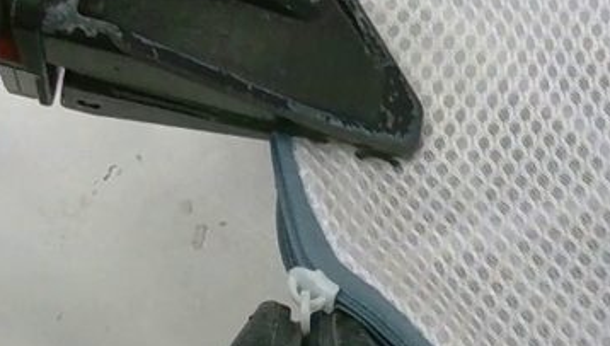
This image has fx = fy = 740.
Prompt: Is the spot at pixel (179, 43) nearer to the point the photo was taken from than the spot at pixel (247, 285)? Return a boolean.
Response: True

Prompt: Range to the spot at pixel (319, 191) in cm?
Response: 15.4 cm, roughly.

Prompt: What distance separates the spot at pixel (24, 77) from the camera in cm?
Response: Estimated at 16.3 cm.

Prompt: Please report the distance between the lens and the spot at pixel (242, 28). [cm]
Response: The depth is 15.5 cm.

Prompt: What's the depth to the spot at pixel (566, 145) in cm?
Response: Somewhere near 16.2 cm.

